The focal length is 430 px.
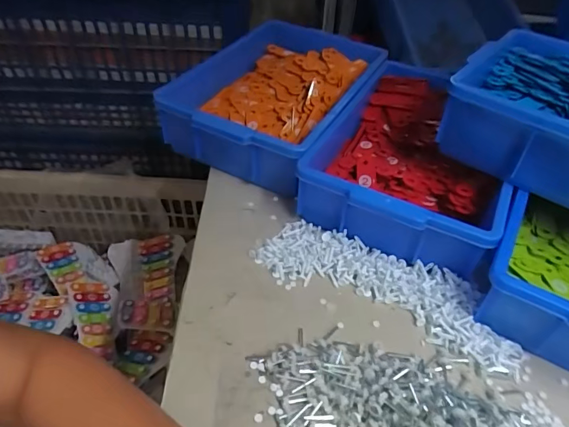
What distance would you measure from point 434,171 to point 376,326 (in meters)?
0.25

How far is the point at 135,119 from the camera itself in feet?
3.87

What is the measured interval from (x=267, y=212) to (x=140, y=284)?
58.6 cm

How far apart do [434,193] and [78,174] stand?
0.87 meters

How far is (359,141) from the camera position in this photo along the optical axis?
66.0 centimetres

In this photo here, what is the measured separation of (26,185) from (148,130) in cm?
33.5

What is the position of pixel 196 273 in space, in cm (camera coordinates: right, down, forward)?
(-10.5, 7.1, 51.2)

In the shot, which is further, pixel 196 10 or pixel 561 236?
pixel 196 10

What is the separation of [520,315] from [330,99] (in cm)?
42.1

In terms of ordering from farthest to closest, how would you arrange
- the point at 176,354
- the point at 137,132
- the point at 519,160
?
the point at 137,132 > the point at 519,160 > the point at 176,354

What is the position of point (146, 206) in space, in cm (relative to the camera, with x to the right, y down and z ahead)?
(-35.8, -1.9, 111.9)

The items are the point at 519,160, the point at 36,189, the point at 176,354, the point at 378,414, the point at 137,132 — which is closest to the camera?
the point at 378,414

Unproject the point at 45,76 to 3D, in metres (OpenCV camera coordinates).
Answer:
(-0.598, -0.343, 1.080)

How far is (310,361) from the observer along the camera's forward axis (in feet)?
1.45

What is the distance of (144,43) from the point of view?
3.308 feet

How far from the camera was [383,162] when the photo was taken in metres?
0.63

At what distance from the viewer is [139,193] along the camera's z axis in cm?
109.0

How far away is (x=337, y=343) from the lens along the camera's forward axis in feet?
1.51

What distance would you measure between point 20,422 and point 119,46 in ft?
2.95

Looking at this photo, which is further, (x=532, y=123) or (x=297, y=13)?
(x=297, y=13)

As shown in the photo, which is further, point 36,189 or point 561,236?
point 36,189

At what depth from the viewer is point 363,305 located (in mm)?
503

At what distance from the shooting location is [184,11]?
939mm
